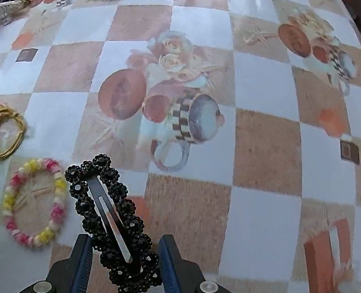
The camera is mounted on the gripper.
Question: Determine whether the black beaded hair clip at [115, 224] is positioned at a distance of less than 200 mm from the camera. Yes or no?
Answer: yes

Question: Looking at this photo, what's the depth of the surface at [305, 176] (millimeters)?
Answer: around 185 mm

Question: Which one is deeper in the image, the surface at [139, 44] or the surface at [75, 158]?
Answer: the surface at [139, 44]

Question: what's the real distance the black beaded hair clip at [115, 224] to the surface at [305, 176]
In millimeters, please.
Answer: around 158 mm

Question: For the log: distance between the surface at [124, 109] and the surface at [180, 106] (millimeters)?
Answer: around 47 mm

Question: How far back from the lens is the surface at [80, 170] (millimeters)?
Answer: around 126 mm

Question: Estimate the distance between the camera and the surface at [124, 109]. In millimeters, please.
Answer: around 200 mm

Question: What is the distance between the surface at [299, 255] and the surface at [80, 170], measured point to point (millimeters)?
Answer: around 175 mm

